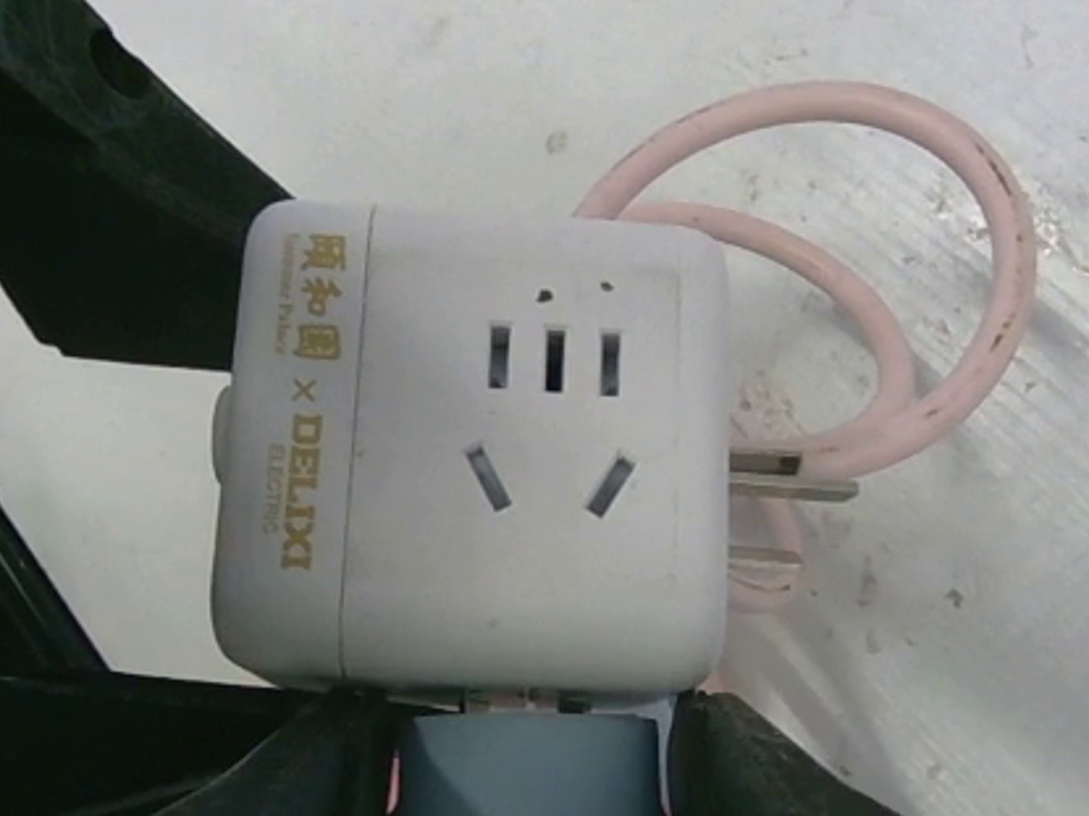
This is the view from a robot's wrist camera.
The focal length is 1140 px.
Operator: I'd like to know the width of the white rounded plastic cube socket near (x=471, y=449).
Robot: 0.057 metres
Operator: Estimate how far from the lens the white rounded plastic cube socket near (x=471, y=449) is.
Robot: 0.128 metres
